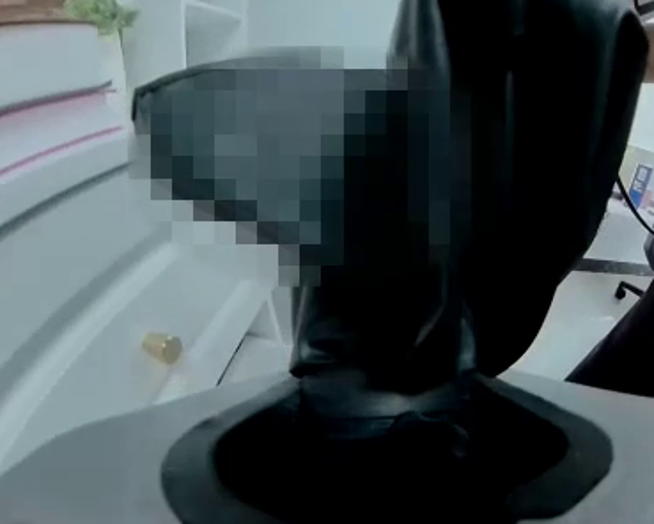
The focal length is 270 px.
Tell me the distance from the viewpoint to point 303,23.
A) 33 inches B) 64 inches C) 123 inches D) 17 inches
A
Estimate depth: point 546,388.
A) 2 inches B) 3 inches
B
depth of point 284,356
A) 18 inches B) 11 inches C) 5 inches D) 7 inches
A
How far into the scene is point 380,418, counting from the camera?
A) 3 inches B) 7 inches
A
How far back from the lens is point 268,393?
A) 4 inches B) 6 inches
A
I need to know: is point 364,377 over 1.5 inches from the camera?
A) No B) Yes
B
